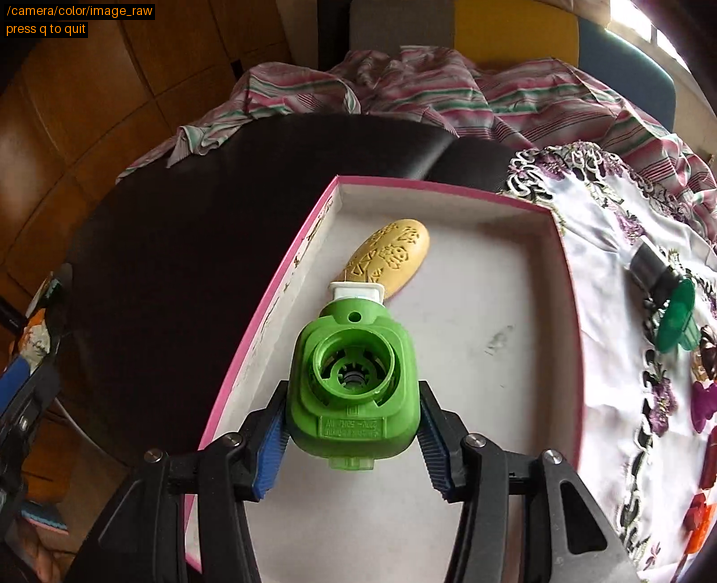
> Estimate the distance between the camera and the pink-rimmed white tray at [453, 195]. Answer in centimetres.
19.3
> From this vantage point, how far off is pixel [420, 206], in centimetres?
20.9
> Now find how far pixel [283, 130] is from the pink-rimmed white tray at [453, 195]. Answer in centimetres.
35.0
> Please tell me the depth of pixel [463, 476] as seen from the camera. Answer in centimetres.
6.4
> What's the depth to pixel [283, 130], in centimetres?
38.4
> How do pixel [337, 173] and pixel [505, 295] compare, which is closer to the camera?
pixel [505, 295]
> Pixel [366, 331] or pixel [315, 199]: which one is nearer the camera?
pixel [366, 331]
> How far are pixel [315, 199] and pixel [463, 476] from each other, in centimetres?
26.3
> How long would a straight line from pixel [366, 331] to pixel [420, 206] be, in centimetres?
15.8
